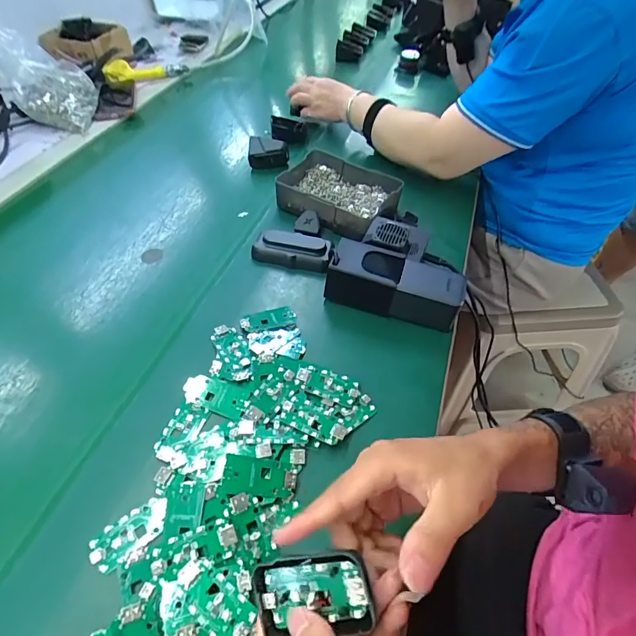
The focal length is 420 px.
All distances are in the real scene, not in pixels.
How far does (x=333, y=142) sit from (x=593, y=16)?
1.353 ft

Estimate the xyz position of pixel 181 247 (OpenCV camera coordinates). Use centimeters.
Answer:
(-19.1, -9.9, 58.1)

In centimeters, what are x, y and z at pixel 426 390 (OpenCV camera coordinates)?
(11.5, 7.7, 43.8)

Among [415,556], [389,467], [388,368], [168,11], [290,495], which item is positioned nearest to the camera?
[415,556]

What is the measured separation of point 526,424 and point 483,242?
1.618ft

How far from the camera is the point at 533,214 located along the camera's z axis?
2.292ft

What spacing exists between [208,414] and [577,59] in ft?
2.056

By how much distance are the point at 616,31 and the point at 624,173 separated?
21.5cm

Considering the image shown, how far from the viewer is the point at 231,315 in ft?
1.588

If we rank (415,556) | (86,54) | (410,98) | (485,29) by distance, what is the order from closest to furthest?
(415,556) < (485,29) < (86,54) < (410,98)

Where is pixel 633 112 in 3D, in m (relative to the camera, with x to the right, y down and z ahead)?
(0.438, -0.285, 0.576)

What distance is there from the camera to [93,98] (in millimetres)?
840

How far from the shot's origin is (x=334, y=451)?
1.299ft

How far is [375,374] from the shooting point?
0.448 metres

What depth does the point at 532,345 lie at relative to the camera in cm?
86.9

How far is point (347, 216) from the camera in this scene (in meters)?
0.567

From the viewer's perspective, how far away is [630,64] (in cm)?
52.4

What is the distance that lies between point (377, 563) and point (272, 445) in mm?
149

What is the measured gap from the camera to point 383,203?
60.2 cm

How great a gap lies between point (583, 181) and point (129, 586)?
78.0 cm

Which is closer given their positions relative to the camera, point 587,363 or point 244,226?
point 244,226

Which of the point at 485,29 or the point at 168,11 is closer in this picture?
the point at 485,29

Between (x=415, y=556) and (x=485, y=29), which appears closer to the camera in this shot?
(x=415, y=556)
